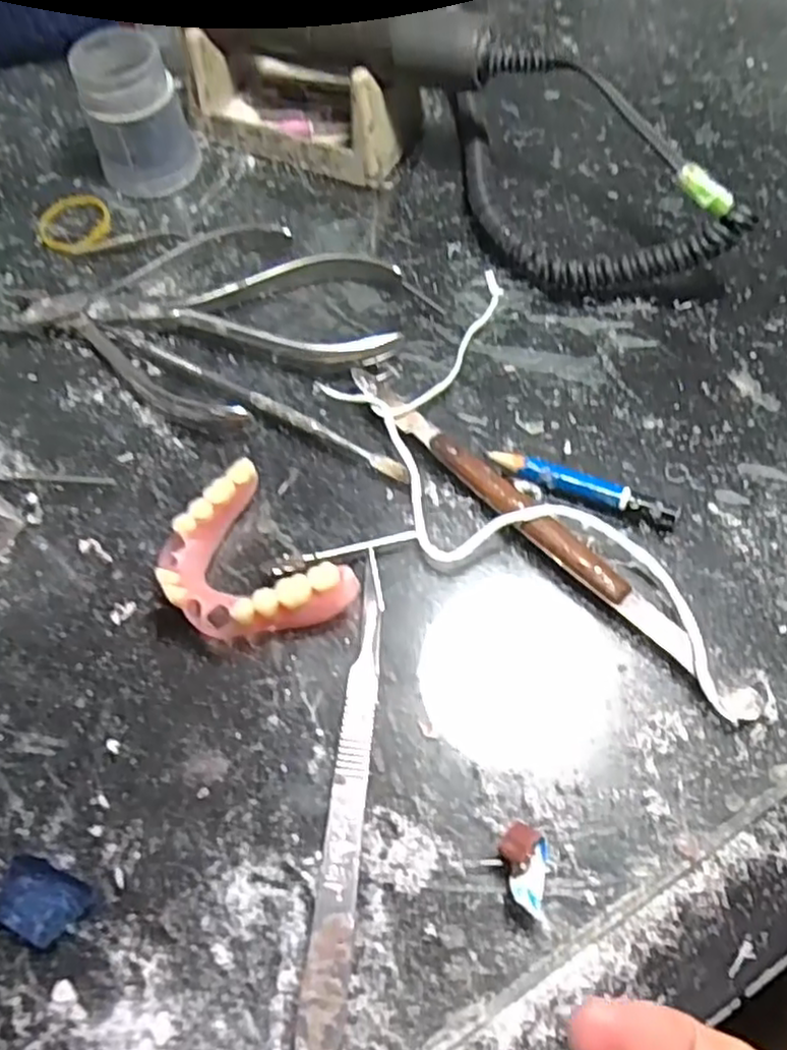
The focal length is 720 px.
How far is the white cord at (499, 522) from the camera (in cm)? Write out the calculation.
Edges: (488, 304), (736, 726)
True size ≈ 16.7 cm
Size in pixels = √((736 - 488)² + (726 - 304)²) = 489 px
Distance = focal length · true size / size in pixels = 720 · 16.7 / 489 = 24.6 cm
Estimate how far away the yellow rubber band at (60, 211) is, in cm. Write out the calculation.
Edges: (36, 225), (111, 225)
True size ≈ 3.3 cm
Size in pixels = 111 - 36 = 75 px
Distance = focal length · true size / size in pixels = 720 · 3.3 / 75 = 31.7 cm
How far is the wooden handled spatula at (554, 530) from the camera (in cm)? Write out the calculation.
Edges: (352, 370), (758, 719)
True size ≈ 18.0 cm
Size in pixels = √((758 - 352)² + (719 - 370)²) = 535 px
Distance = focal length · true size / size in pixels = 720 · 18.0 / 535 = 24.2 cm
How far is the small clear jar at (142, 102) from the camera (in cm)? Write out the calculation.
Edges: (104, 28), (161, 198)
True size ≈ 7.9 cm
Size in pixels = √((161 - 104)² + (198 - 28)²) = 179 px
Distance = focal length · true size / size in pixels = 720 · 7.9 / 179 = 31.8 cm
